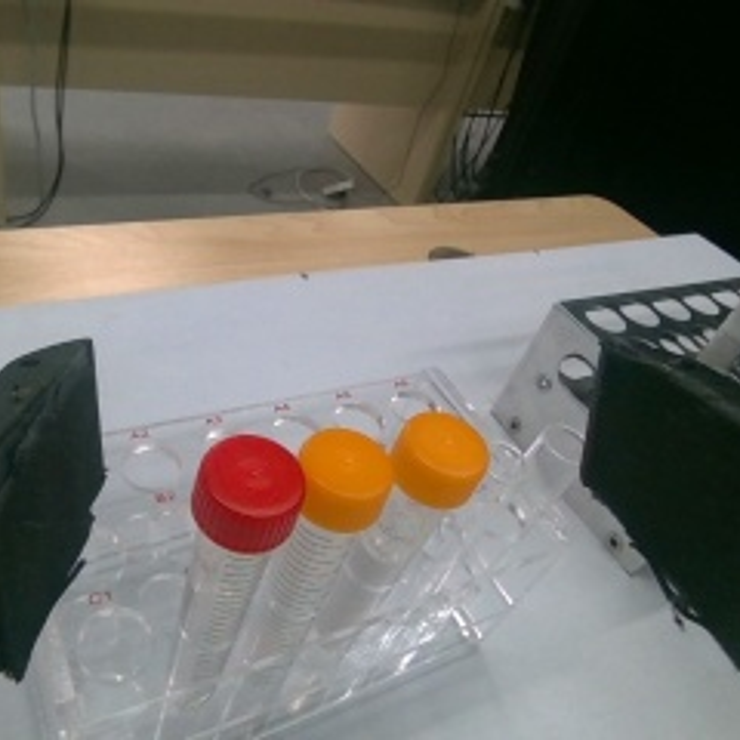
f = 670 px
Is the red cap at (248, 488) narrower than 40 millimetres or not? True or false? true
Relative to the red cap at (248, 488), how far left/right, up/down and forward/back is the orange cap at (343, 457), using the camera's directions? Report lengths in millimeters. right by 19 millimetres, up by 3 millimetres and forward by 17 millimetres
